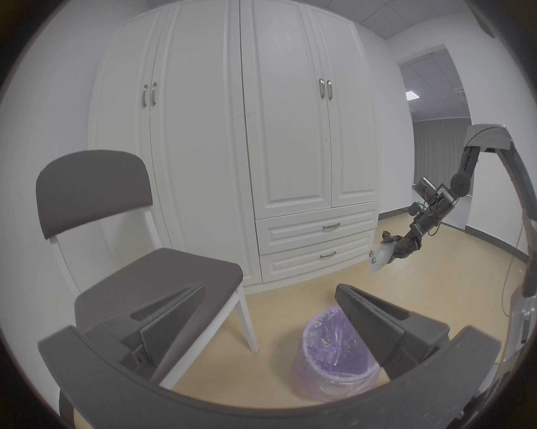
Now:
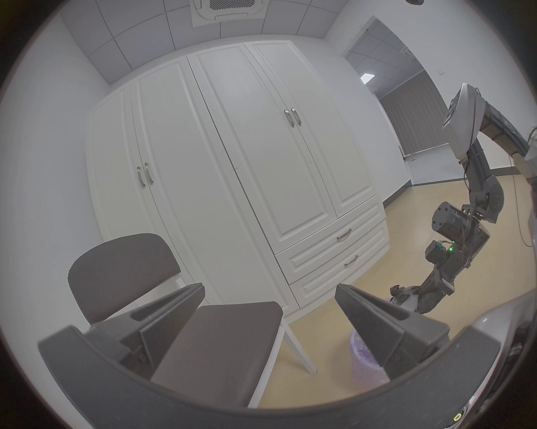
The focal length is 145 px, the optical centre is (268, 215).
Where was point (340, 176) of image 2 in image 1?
[350, 168]
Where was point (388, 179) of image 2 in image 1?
[391, 195]
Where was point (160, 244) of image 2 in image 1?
[140, 170]
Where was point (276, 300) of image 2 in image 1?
[240, 264]
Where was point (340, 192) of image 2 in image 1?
[344, 183]
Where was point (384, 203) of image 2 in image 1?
[380, 215]
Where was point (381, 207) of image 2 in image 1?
[375, 215]
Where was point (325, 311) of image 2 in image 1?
[286, 294]
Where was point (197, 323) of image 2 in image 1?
[151, 263]
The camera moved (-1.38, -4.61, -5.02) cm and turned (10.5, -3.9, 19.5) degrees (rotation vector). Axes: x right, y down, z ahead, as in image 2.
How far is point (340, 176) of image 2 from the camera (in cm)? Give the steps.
In image 1: (350, 168)
Lens distortion: too large to triangulate
Depth by eye ≈ 75.4 cm
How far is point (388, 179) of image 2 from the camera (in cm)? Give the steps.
In image 1: (391, 195)
Lens distortion: too large to triangulate
Depth by eye ≈ 158.2 cm
